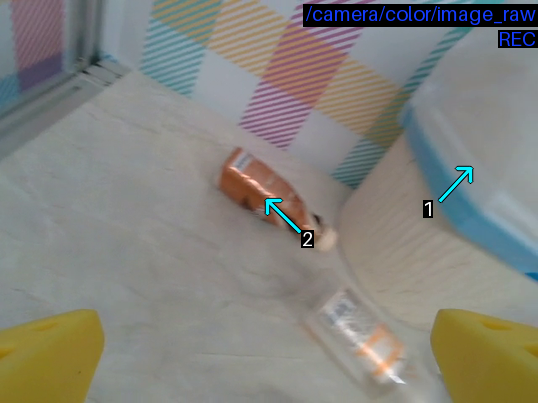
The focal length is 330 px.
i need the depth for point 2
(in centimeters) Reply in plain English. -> Approximately 36.8 centimetres.
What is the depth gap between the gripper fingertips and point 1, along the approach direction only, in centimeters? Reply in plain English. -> That'd be 19.9 centimetres.
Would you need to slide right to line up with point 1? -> Yep
